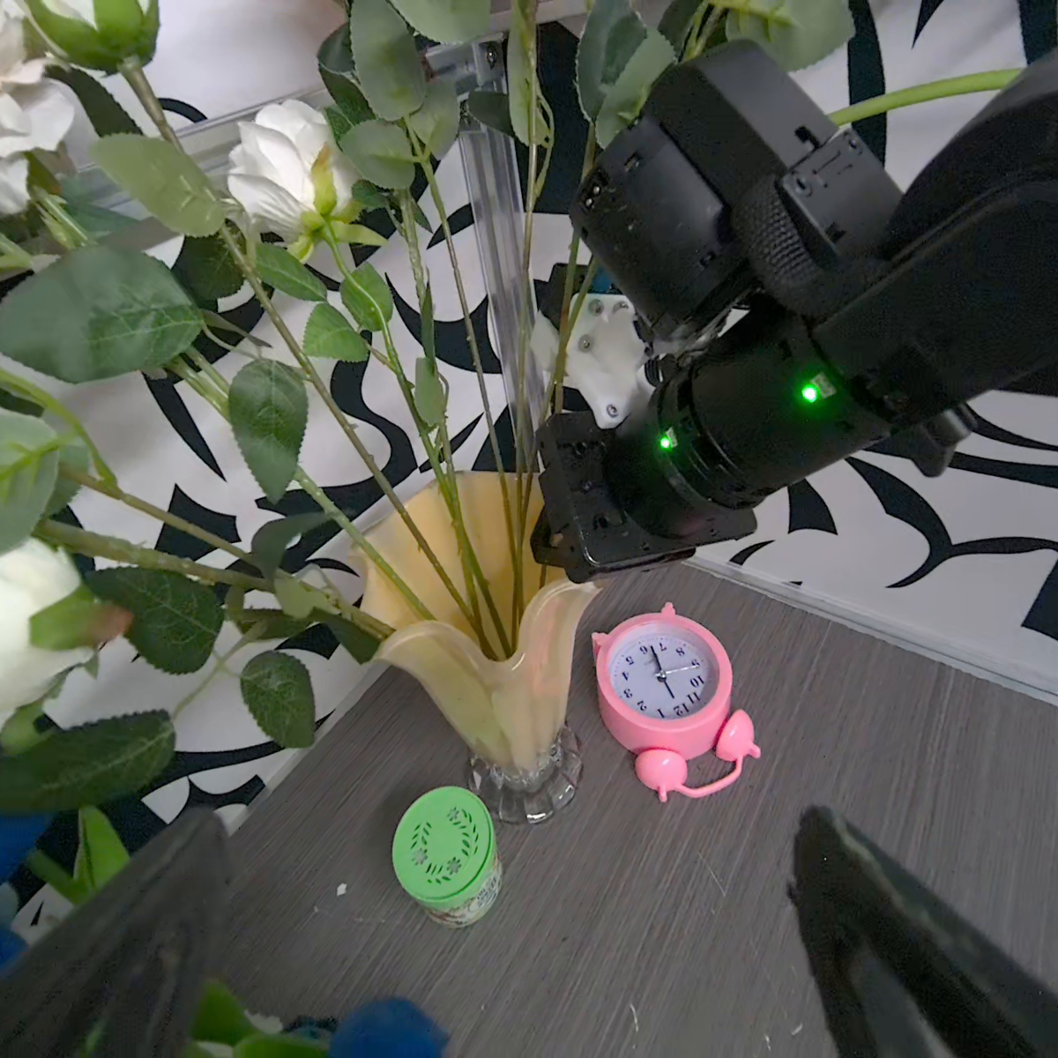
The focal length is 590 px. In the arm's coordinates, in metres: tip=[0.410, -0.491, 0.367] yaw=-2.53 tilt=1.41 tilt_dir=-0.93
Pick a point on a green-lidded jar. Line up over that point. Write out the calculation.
Green-lidded jar: pixel (449, 857)
Going straight down, the gripper lands: below the picture
Offset right in the picture ~ -0.084 m
Offset up in the picture ~ 0.137 m
Picture right, in the arm's axes = (cos(yaw), sin(yaw)) = (cos(-2.53), sin(-2.53)) = (-0.819, -0.574)
Picture up, in the arm's axes = (-sin(yaw), cos(yaw)) = (0.574, -0.819)
Move = offset right * picture right + offset up * picture up = -0.084 * (-0.819, -0.574) + 0.137 * (0.574, -0.819) = (0.147, -0.064) m
Target = tip + move = (0.410, -0.491) + (0.147, -0.064) = (0.557, -0.555) m
Length of the move = sqrt(0.147**2 + (-0.064)**2) = 0.160 m
Lined up before moving (within 0.02 m)? 0.160 >= 0.02, so no
